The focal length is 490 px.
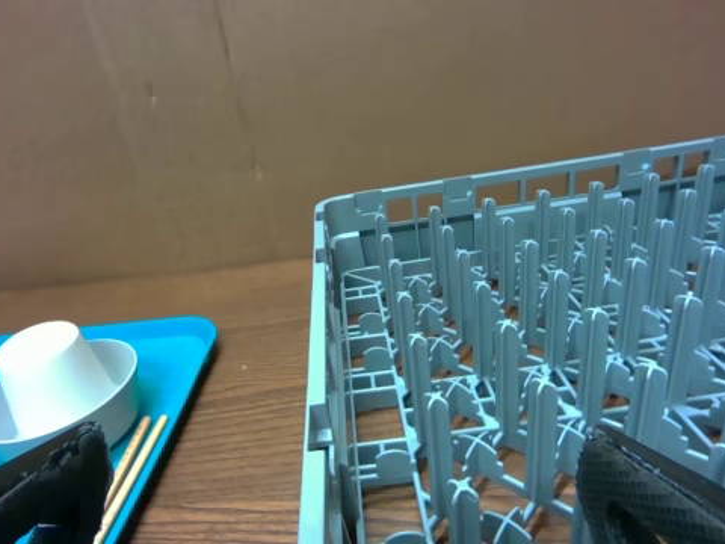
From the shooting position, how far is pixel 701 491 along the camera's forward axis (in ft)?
0.225

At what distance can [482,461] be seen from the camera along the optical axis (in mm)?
295

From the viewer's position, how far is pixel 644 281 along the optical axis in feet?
1.124

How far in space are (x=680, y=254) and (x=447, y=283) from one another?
0.720 ft

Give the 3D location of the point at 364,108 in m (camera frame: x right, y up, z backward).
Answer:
(0.002, 0.188, -0.562)

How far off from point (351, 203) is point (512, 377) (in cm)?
27.0

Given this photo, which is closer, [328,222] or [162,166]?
[328,222]

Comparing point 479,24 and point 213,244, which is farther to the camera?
point 213,244

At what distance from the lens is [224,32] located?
0.525m

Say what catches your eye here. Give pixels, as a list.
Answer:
- grey dish rack [573,363]

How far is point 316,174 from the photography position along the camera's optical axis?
59.7cm

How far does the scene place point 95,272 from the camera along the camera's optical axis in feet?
2.201

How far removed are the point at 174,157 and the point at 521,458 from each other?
0.504m

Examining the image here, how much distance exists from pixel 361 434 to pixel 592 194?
31.5 cm

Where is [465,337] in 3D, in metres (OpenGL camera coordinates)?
(0.087, -0.056, -0.419)

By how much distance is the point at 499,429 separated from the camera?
313mm

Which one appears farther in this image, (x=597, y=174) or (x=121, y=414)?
(x=597, y=174)

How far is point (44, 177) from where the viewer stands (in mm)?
607
